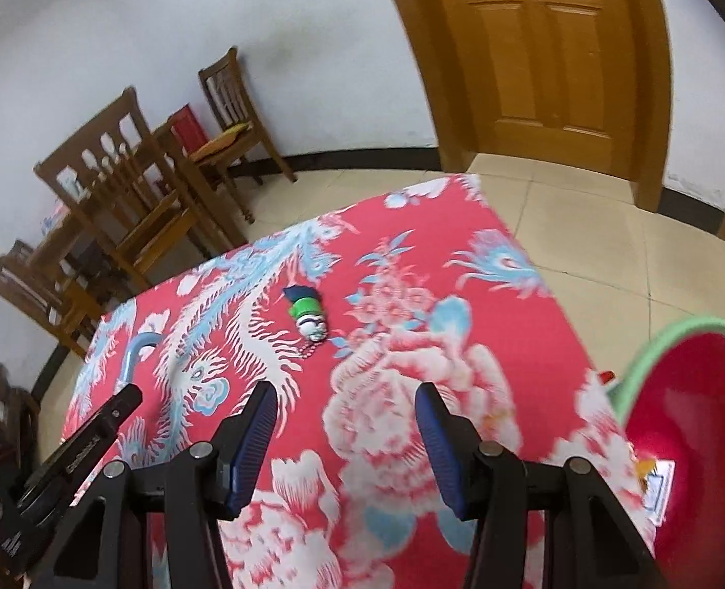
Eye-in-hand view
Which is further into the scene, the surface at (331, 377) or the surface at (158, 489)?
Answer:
the surface at (331, 377)
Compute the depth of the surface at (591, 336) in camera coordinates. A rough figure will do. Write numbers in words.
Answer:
sixty-seven centimetres
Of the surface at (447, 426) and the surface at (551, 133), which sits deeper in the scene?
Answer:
the surface at (551, 133)
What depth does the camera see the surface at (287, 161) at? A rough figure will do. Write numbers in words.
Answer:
one hundred eighty-three centimetres
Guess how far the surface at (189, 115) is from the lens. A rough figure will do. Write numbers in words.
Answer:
one hundred sixty-eight centimetres
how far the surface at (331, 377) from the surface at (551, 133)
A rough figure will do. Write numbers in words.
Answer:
one hundred forty-three centimetres
